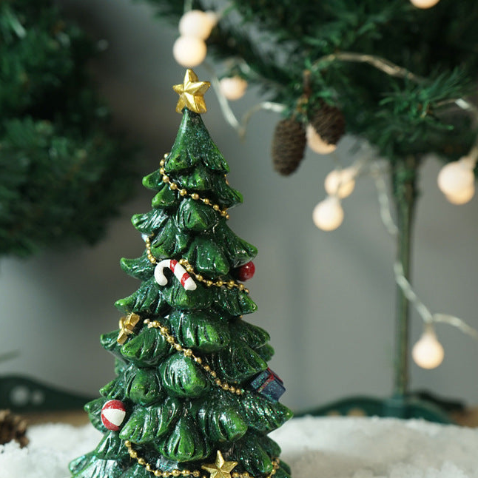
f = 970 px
The gold star ornament located at (192, 93) has a depth from the camera of 34 cm.
The large pine cone located at (288, 146) and the green christmas tree figurine located at (186, 362) sit about 14 cm from each other.
Between the candy cane ornament located at (176, 272) and the spot at (304, 325), the one more in the foreground is the candy cane ornament located at (176, 272).
When the green christmas tree figurine and the large pine cone located at (288, 146) are compared by distance to the camera, the closer is the green christmas tree figurine.
The range from the camera to the spot at (262, 138) is 57 cm.
In the real scene, the gold star ornament located at (192, 93) and the candy cane ornament located at (176, 272) are separated by 6 cm, point to point.
The depth at the spot at (124, 429) is 34 cm.
